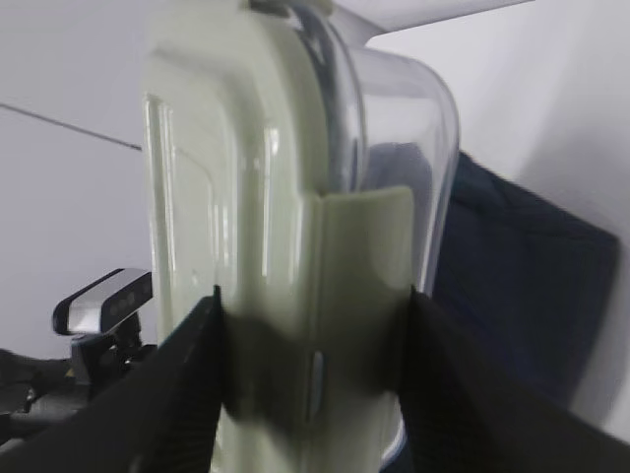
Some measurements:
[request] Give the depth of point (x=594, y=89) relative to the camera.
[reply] Maybe 36 centimeters.
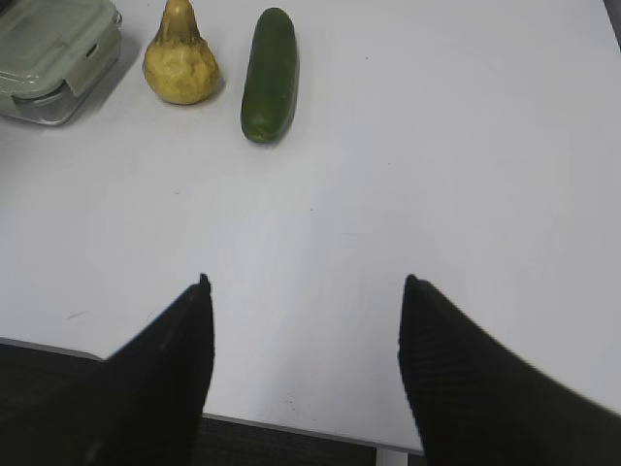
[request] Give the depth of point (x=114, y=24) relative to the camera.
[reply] Maybe 45 centimeters.
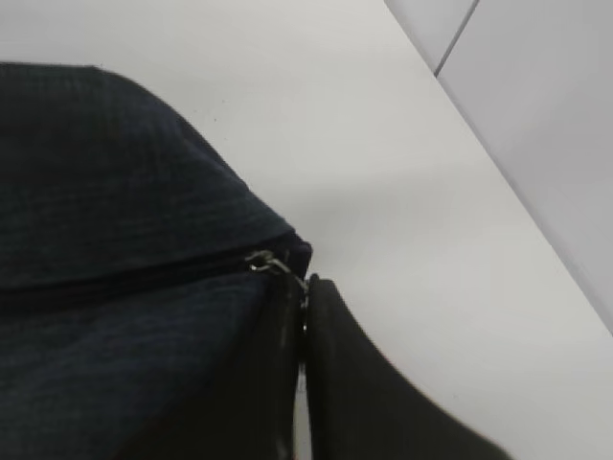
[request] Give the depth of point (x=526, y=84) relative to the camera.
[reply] Maybe 36 centimeters.
